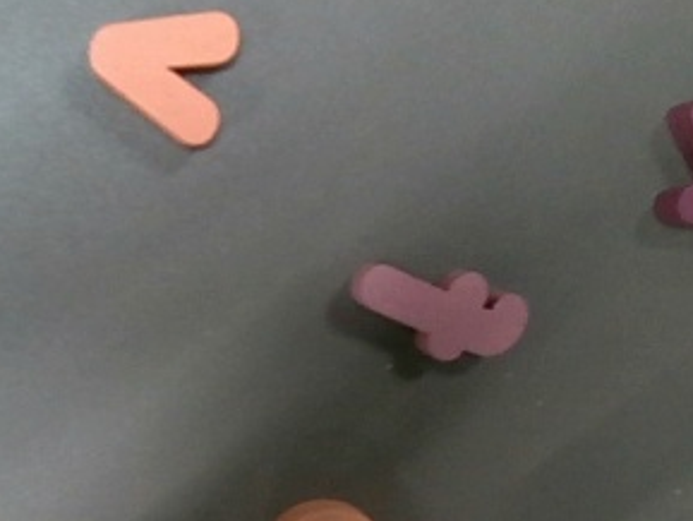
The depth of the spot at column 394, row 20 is 0.181 meters.
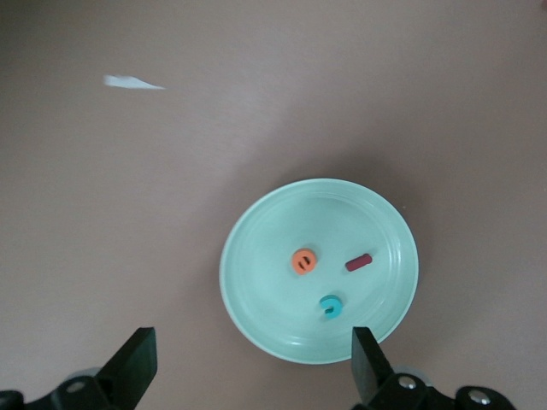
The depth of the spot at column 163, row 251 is 0.346 meters.
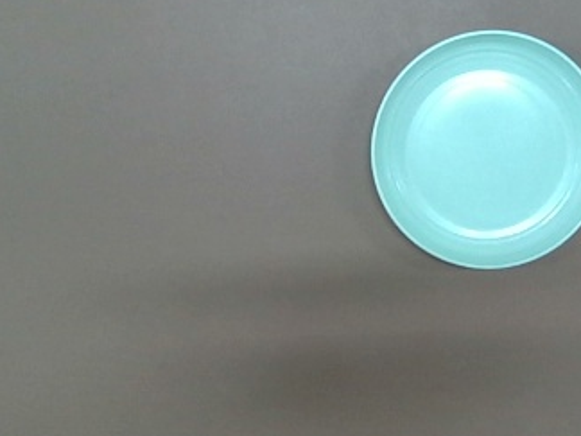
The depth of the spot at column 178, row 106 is 0.608 meters.
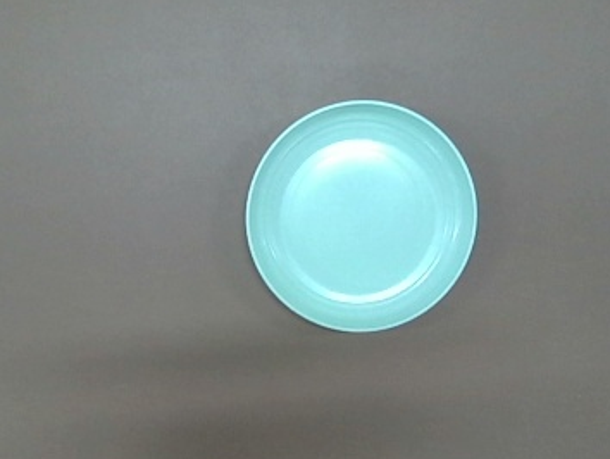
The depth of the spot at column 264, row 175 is 0.573 meters.
